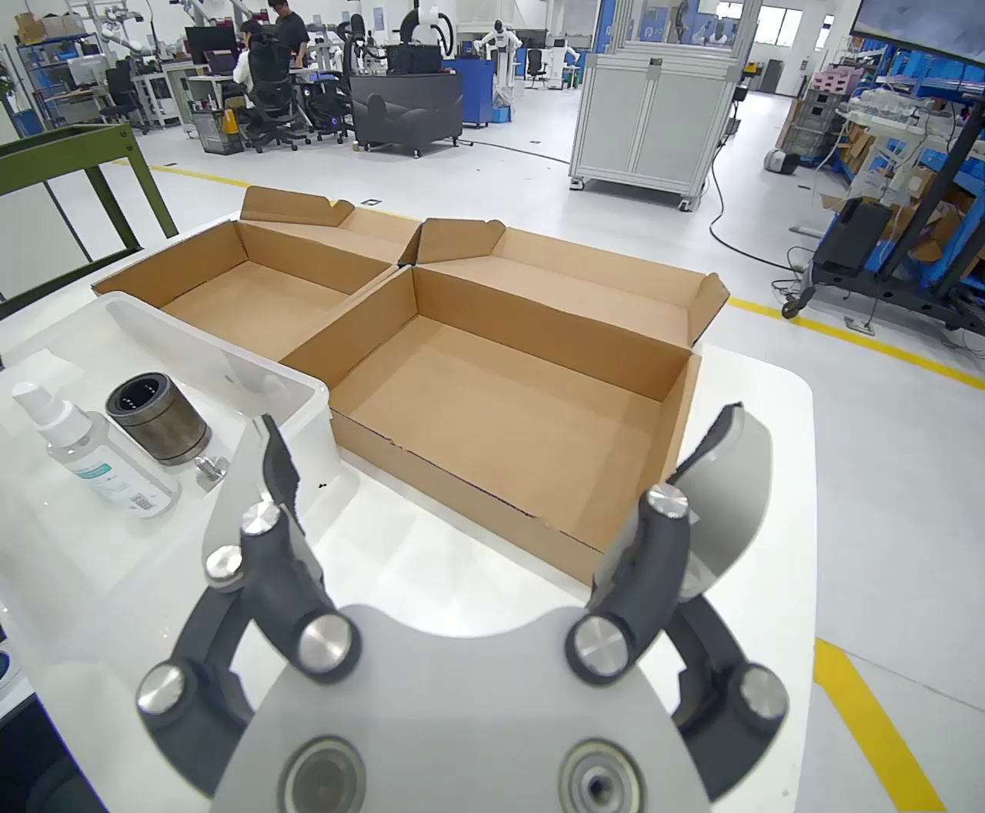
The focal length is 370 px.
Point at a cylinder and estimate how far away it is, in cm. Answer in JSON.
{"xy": [148, 405], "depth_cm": 29.1}
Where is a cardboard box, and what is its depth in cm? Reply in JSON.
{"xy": [518, 399], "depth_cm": 37.9}
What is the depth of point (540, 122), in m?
4.500
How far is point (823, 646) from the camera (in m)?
0.707
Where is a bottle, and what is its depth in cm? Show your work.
Position in the image: (87, 444)
Endpoints: (73, 473), (109, 424)
Span in the image = sqrt((109 - 73)^2 + (473 - 424)^2) = 61 px
True span: about 4.0 cm
Distance = focal length * true span / span in the image = 370 * 4.0 / 61 = 24.3 cm
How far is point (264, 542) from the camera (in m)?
0.077
